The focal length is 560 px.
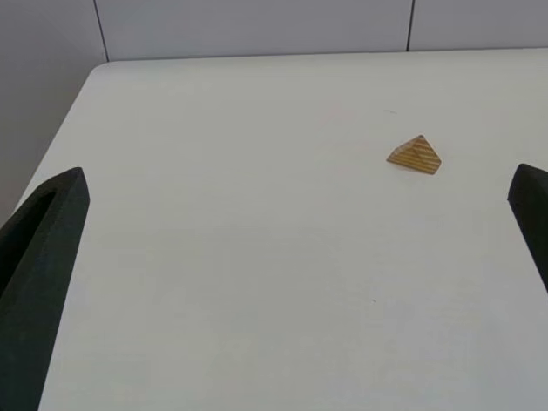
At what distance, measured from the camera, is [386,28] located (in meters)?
0.71

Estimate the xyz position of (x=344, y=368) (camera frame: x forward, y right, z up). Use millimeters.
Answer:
(372, 46, -108)

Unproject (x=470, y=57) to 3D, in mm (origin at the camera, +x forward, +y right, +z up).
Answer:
(715, 248, 188)

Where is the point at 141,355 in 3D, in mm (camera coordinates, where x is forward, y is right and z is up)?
(382, -91, -103)

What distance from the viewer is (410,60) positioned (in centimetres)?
71.0

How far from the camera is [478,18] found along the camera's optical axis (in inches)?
27.77

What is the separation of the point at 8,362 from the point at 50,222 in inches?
1.15

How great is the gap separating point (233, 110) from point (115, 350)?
1.059 ft

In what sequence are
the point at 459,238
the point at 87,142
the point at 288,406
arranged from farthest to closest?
1. the point at 87,142
2. the point at 459,238
3. the point at 288,406

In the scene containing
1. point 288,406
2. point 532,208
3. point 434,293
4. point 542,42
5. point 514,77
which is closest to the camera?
point 532,208

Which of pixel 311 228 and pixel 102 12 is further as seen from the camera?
pixel 102 12

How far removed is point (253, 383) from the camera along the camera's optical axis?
1.196 ft

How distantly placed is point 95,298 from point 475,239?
0.31 metres

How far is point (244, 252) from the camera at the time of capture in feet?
1.49

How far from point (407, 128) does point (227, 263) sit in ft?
0.86

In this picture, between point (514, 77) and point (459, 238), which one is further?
point (514, 77)

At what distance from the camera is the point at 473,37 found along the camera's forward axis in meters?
0.72

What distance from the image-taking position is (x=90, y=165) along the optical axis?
0.55 meters

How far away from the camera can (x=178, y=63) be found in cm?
72.0

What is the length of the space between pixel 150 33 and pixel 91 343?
448 millimetres

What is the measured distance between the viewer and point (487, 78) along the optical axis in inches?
26.37

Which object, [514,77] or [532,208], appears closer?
[532,208]

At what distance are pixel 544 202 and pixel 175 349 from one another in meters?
0.32
